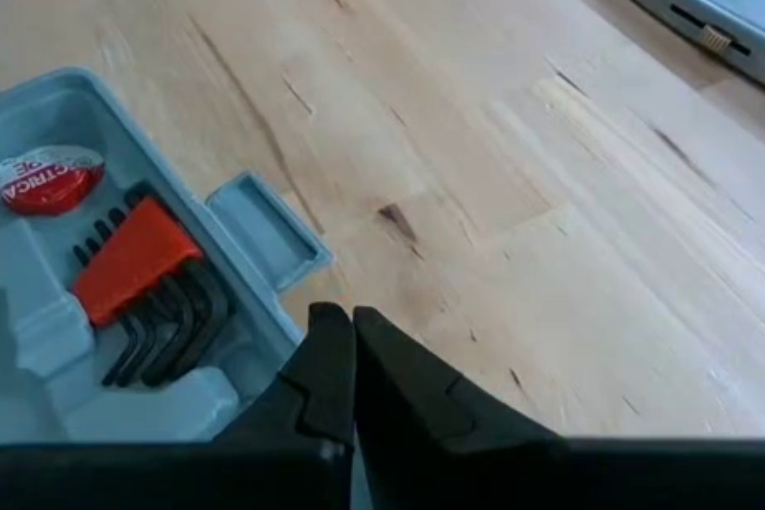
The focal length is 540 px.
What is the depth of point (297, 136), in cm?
20.8
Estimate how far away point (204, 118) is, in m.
0.21
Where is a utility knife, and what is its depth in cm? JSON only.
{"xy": [719, 10], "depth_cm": 22.4}
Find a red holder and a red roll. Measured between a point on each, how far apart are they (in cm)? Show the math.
Red holder: pixel (143, 282), depth ≈ 15.2 cm
Red roll: pixel (47, 181), depth ≈ 17.8 cm
Gap in the image plane ≈ 5.1 cm
Depth gap = 17.8 - 15.2 = 2.6 cm
Straight-line distance = √(gap in the image plane² + depth gap²) = √(5.1² + 2.6²) = 5.7 cm
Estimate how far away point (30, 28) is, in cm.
24.4
